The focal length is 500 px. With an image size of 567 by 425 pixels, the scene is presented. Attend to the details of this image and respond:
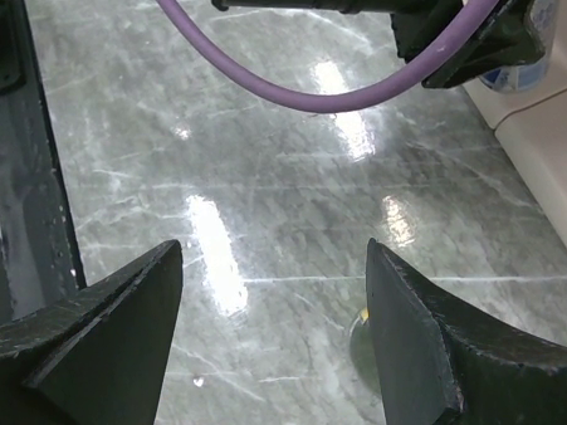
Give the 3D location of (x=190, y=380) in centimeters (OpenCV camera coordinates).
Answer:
(-7.3, 13.2, 39.5)

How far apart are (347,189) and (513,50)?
16.7cm

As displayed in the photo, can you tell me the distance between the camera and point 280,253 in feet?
1.334

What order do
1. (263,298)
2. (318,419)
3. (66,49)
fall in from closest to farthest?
(318,419)
(263,298)
(66,49)

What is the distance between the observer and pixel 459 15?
161mm

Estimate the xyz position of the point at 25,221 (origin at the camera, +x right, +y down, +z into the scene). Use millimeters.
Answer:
(-238, 9, 458)

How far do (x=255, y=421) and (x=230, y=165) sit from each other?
8.23 inches

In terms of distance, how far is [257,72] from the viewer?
1.496 ft

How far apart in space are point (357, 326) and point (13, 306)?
0.300m

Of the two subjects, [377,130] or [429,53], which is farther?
[377,130]

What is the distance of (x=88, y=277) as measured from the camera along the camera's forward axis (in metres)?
0.435

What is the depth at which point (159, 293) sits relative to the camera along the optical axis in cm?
12.5

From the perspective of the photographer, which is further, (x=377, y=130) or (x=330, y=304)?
(x=377, y=130)

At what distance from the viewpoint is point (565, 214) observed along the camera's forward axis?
35.1 centimetres

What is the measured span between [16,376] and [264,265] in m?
0.345

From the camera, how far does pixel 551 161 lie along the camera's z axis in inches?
14.08

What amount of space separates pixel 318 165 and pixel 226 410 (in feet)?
0.683

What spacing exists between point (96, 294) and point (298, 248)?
0.308m

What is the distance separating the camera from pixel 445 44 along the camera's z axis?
0.168 meters

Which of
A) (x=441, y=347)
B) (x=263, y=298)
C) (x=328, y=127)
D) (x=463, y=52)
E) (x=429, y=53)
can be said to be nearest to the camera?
(x=441, y=347)

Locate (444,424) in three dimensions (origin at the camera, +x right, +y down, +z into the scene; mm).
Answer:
(24, 32, 74)

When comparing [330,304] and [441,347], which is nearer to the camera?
[441,347]

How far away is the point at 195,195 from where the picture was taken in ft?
1.428
